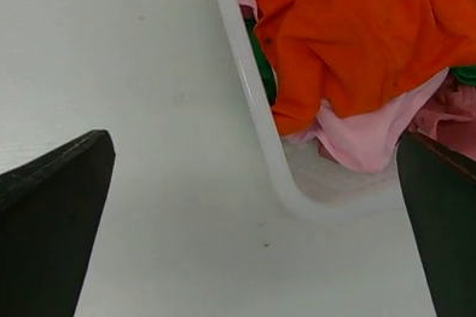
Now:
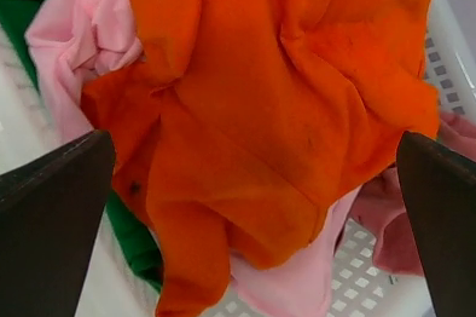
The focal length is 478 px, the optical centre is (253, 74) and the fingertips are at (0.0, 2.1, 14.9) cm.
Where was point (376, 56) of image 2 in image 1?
out of view
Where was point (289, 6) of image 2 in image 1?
out of view
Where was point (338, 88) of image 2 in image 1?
out of view
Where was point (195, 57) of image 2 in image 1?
out of view
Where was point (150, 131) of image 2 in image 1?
[284, 7]
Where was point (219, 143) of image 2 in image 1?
[328, 8]
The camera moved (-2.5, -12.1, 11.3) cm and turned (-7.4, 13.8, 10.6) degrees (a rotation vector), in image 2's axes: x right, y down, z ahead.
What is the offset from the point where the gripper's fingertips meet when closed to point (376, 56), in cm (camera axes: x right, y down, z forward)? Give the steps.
Match in image 1: out of view, so can't triangulate
Depth by eye ≈ 24.0 cm
Right of the camera = (x − centre x) × depth / focal length = (376 − 253) × 24.0 / 478 = 6.2 cm
Down from the camera = (y − centre y) × depth / focal length = (56 − 74) × 24.0 / 478 = -0.9 cm
From the fingertips = (right, down, depth) − fingertips = (6.2, -0.9, 24.0) − (0.0, 2.1, 14.9) = (6.2, -3.0, 9.1) cm
Between the fingers? no
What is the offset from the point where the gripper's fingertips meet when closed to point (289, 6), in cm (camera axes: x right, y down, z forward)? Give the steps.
Match in image 1: out of view, so can't triangulate
Depth by eye ≈ 20.4 cm
Right of the camera = (x − centre x) × depth / focal length = (289 − 253) × 20.4 / 478 = 1.5 cm
Down from the camera = (y − centre y) × depth / focal length = (6 − 74) × 20.4 / 478 = -2.9 cm
From the fingertips = (right, down, depth) − fingertips = (1.5, -2.9, 20.4) − (0.0, 2.1, 14.9) = (1.5, -5.0, 5.5) cm
Between the fingers? no
